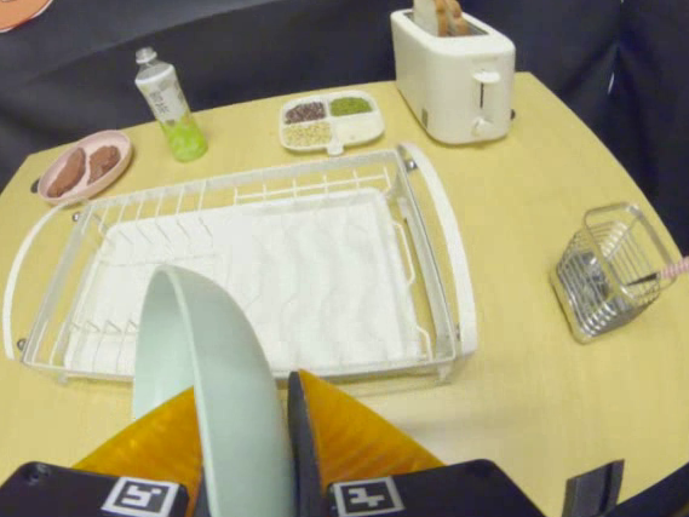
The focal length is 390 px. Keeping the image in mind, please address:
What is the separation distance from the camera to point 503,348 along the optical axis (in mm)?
337

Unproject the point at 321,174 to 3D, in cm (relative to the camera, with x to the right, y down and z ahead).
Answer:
(-2.9, -13.0, 52.2)

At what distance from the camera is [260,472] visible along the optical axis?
7.8cm

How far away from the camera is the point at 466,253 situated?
416 millimetres

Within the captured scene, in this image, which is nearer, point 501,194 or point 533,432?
point 533,432

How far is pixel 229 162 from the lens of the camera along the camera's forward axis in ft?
1.893

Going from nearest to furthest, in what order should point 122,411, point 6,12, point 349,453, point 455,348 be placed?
1. point 349,453
2. point 455,348
3. point 122,411
4. point 6,12

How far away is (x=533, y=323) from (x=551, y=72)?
818mm

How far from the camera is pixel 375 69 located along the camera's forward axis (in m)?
0.751

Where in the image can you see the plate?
(222, 384)

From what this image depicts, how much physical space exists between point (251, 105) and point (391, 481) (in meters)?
0.808

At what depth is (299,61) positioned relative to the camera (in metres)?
0.712

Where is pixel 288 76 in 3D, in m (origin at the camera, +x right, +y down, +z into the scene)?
(-0.103, -0.440, 0.740)

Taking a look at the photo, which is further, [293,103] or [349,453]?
[293,103]

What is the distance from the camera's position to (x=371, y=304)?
0.375 m

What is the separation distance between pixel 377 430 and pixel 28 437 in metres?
0.441

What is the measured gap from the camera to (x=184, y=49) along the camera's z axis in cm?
64.1

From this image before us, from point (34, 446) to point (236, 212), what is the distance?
427 mm

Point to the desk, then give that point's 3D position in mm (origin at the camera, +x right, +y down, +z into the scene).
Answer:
[543, 409], at (185, 155, 288)
